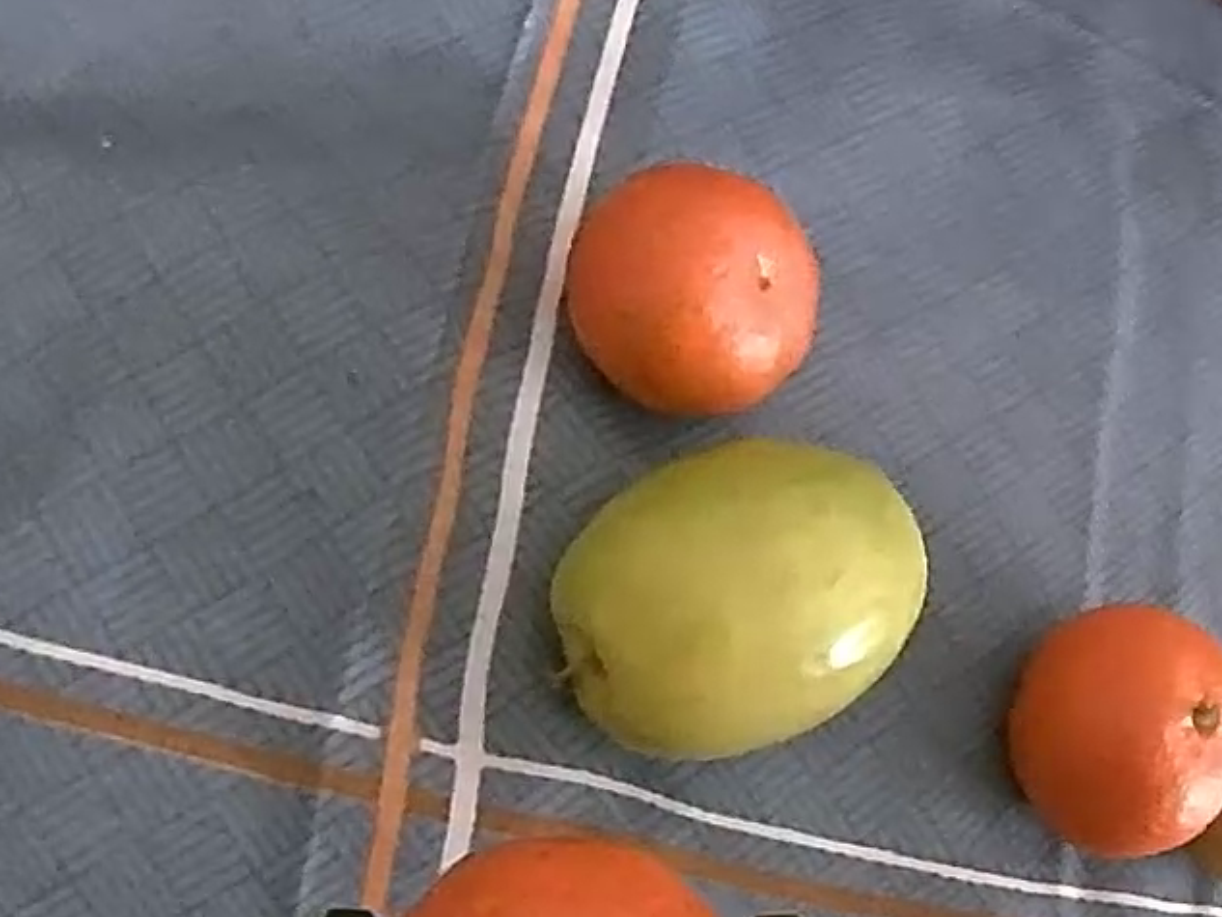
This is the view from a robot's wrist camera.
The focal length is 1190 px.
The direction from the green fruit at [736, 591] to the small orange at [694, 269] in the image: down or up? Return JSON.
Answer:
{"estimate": "up"}
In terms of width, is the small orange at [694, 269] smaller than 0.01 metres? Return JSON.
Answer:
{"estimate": false}
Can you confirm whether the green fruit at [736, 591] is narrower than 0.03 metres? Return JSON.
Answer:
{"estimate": false}
